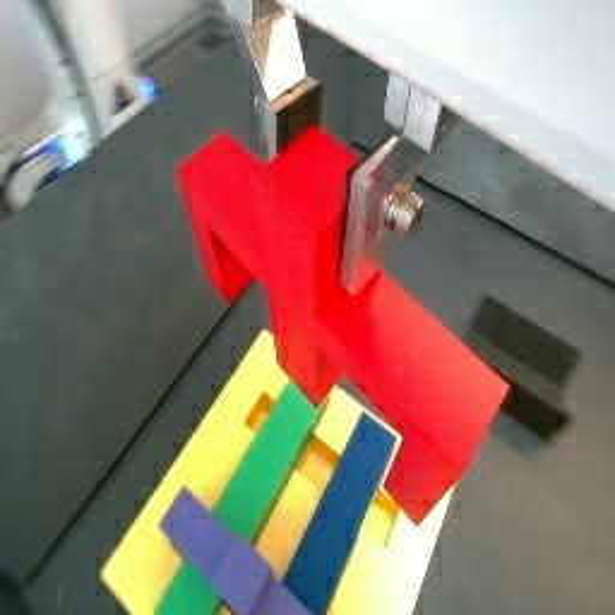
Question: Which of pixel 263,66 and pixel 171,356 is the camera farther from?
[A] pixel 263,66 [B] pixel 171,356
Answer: B

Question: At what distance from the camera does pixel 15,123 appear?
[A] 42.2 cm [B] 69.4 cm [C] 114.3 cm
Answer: B

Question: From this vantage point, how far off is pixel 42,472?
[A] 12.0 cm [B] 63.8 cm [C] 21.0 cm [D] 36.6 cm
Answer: D

